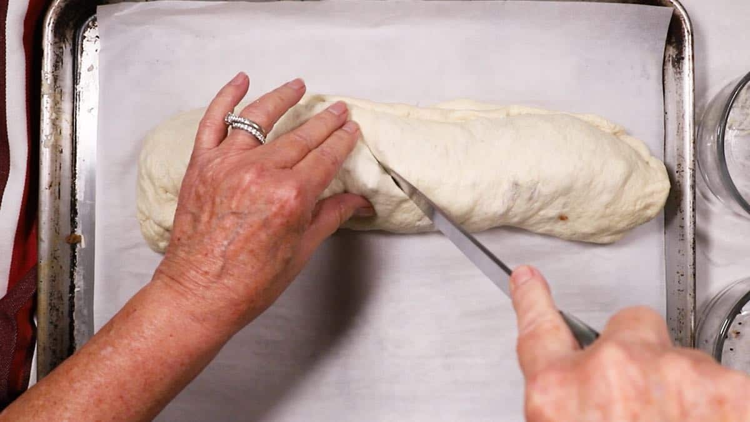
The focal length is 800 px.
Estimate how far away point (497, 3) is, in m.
0.624
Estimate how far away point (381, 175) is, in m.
0.562
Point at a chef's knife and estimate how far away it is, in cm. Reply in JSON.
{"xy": [480, 253], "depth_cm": 48.4}
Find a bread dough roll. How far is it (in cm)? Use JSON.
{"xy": [452, 170], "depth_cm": 56.6}
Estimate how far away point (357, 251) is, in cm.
62.4
